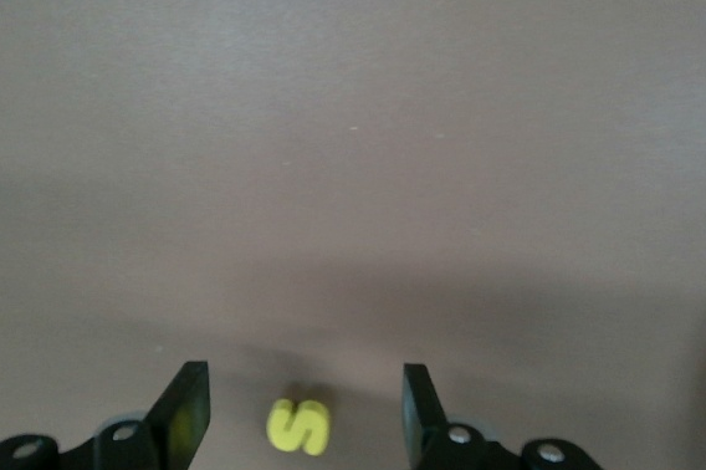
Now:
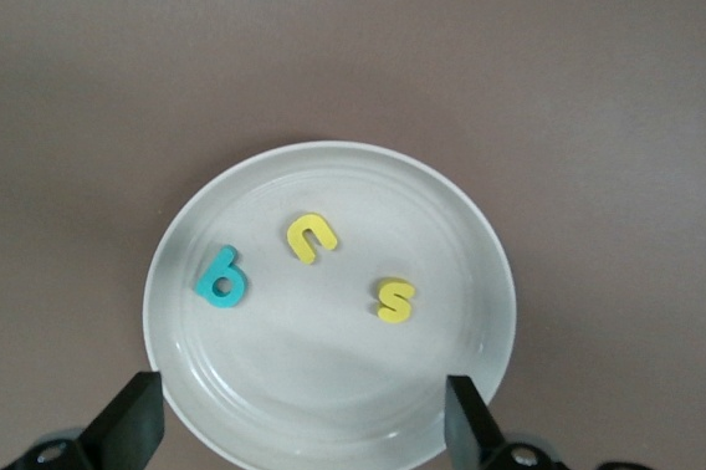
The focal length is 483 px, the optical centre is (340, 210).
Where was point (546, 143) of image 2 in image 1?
out of view
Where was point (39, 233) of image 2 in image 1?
[555, 390]
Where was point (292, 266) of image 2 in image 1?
out of view
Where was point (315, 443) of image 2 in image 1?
out of view
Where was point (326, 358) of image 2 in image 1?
out of view
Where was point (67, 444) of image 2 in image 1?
on the gripper
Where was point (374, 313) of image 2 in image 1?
out of view
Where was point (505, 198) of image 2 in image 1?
out of view
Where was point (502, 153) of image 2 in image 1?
out of view
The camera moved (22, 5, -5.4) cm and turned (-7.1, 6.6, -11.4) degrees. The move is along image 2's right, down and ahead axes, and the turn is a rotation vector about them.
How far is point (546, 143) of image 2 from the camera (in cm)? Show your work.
In image 1: out of view, so can't triangulate
Depth by eye ≈ 26.3 cm
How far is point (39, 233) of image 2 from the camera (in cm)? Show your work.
In image 1: (555, 390)
Lens distortion: small
With the camera's turn undone = (555, 390) rotated by (7.1, -6.6, 11.4) degrees = (454, 350)
Parallax in x = 454 - 39 = 415 px
Pixels from centre = 454 - 340 = 114 px
Depth = (focal length × move right - pixels from centre × move ahead) / parallax = (483 × 22 - 114 × (-5.4)) / 415 = (10626 - (-615.6)) / 415 = 11241.6 / 415 = 27.1 cm
